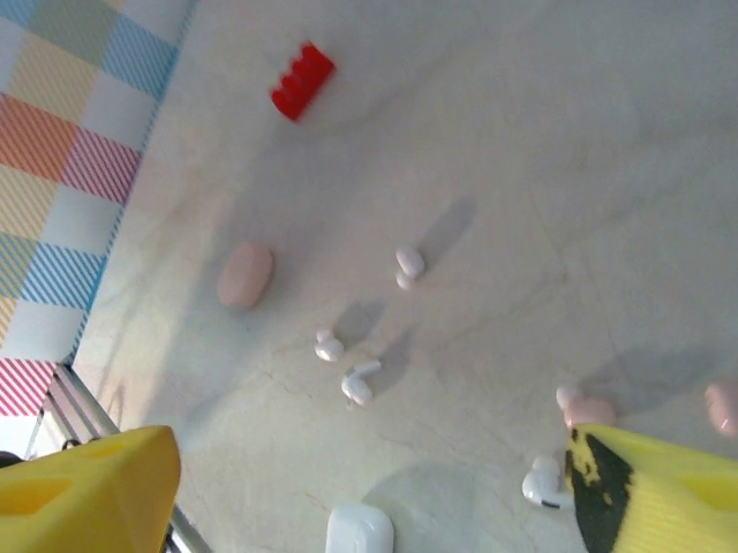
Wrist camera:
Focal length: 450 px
Question: Gust hitting the pink case near <245, 274> on its outward-facing side: would it move right or left in the photo?
Answer: right

Question: Looking from the bottom of the picture upward, is the earbuds near <360, 380> seen later than the red block near <302, 81>?
Answer: no

